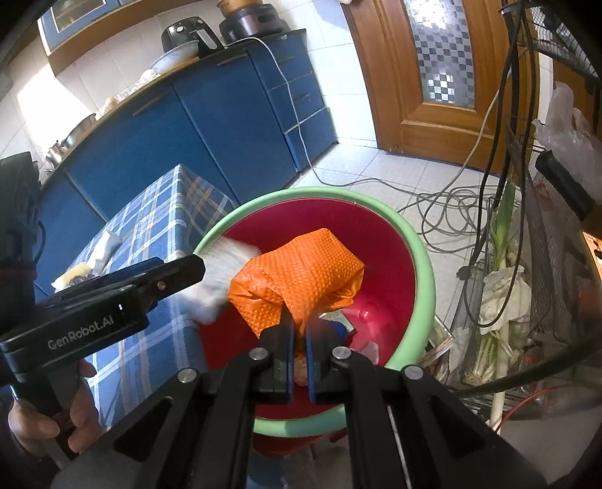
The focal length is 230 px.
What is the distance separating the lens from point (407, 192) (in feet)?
3.073

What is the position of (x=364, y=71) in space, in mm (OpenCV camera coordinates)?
(307, -831, 812)

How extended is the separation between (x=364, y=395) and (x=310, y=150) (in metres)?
1.307

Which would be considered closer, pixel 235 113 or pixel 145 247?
pixel 145 247

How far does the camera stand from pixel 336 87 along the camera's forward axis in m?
1.045

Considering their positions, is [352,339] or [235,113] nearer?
[352,339]

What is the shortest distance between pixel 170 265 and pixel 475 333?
1.370 feet

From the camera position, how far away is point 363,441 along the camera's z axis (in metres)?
0.040

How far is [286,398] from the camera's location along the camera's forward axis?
64 millimetres

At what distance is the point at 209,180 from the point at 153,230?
2.092 ft

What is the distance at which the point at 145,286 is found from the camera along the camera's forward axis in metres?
0.098

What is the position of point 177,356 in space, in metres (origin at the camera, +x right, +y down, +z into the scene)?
(-0.090, 0.080, 0.141)

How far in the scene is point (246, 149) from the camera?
928 millimetres

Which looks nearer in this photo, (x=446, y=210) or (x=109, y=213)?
(x=109, y=213)

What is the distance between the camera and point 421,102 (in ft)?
2.593

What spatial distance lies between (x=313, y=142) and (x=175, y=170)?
962 mm

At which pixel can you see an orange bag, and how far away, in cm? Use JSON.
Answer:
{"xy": [301, 271], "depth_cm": 12.4}

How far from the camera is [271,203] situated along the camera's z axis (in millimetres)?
269
